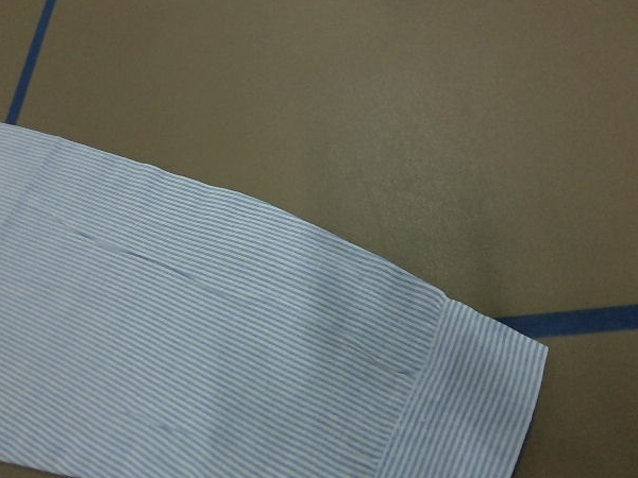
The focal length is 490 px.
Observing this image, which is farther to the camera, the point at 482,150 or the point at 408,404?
the point at 482,150

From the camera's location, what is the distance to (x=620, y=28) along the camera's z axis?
0.840 feet

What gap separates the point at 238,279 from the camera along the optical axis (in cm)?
23.9

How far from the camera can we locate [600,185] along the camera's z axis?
22.1cm

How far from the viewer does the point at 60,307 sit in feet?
0.837

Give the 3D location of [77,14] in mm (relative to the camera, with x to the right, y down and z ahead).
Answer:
(-181, -168, 368)

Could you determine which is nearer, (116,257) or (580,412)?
(580,412)

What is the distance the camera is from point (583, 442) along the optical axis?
0.589 feet

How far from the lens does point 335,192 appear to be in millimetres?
250

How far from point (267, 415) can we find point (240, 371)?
2.3 cm

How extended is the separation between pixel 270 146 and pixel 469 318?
140 millimetres

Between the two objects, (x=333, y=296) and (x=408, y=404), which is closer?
(x=408, y=404)

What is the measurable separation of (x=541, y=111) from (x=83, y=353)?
25.6 centimetres

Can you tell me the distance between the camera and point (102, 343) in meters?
0.240

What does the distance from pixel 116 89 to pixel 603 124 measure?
28.4cm

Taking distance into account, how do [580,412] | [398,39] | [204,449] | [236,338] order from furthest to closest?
1. [398,39]
2. [236,338]
3. [204,449]
4. [580,412]

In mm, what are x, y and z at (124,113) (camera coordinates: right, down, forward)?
(-122, -79, 309)

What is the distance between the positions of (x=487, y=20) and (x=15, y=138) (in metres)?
0.302

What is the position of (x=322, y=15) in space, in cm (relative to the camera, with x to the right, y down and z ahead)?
(0.2, -14.1, 30.9)

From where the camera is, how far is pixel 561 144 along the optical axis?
0.767 ft

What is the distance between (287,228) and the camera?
245 mm

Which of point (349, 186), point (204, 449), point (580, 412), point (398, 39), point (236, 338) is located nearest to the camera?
point (580, 412)

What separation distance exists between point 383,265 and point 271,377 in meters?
0.071
